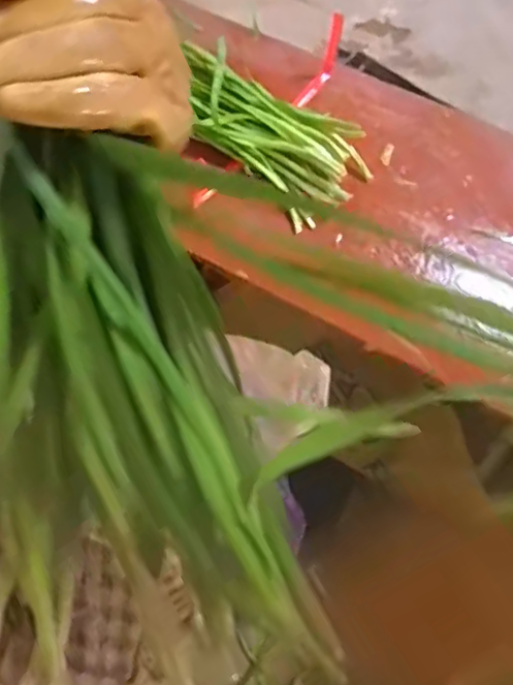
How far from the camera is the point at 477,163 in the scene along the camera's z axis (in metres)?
0.639

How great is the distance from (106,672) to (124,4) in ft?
1.180

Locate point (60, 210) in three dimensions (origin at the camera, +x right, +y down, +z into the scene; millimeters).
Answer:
(-70, -48, 212)

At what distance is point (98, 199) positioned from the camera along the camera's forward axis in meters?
0.217

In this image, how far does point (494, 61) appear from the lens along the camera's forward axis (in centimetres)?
115.7

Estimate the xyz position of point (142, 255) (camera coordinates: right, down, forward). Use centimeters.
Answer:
(-4.3, -3.3, 22.7)

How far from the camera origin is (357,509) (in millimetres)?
849

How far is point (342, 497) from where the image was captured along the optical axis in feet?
2.834

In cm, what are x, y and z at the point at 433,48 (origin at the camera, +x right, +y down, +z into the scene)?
(32.3, -55.2, 114.9)

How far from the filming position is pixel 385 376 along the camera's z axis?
726 millimetres

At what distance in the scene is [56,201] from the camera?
0.690ft

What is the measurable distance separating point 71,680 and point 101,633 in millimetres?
29

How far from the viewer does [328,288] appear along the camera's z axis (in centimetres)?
60.7

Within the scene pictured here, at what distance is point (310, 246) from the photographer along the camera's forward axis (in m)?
0.605

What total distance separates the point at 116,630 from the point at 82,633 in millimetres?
21

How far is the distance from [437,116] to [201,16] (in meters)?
0.291
